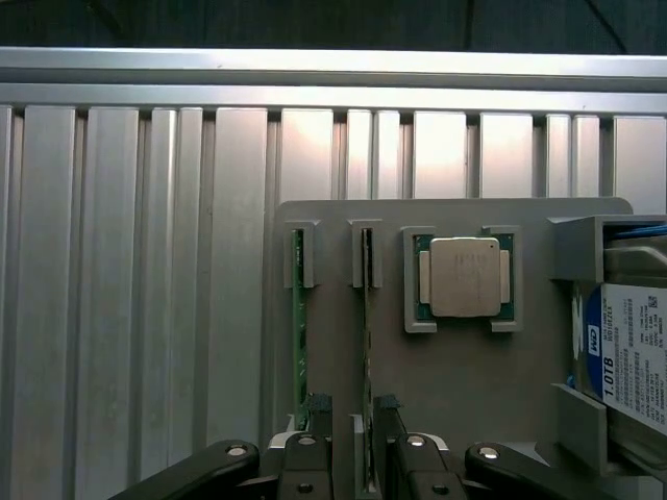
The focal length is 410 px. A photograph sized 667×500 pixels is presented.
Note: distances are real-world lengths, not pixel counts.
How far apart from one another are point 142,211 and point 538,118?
247 millimetres

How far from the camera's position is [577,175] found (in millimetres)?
243

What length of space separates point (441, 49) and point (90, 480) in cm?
119.9

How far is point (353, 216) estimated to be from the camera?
0.782 ft

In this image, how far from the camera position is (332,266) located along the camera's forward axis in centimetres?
23.7

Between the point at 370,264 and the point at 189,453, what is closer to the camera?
the point at 370,264

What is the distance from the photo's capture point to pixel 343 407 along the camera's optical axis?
0.234 m

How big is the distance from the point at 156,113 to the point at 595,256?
0.256 m

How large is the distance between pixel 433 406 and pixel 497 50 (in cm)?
116.3

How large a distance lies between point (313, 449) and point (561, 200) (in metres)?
0.209

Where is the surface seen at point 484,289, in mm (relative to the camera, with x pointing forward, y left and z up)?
(221, -82, -19)

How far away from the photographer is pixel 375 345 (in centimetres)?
23.4

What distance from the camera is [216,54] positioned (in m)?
0.249

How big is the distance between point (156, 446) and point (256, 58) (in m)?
0.242

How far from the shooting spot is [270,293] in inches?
9.64

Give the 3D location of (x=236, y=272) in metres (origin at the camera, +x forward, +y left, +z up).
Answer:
(0.245, 0.058, -0.011)

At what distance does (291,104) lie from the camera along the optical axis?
0.247m

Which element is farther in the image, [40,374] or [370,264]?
[40,374]

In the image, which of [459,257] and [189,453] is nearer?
[459,257]

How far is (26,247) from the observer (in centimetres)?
24.8

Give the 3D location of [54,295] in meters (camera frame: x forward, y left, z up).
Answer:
(0.247, 0.169, -0.025)
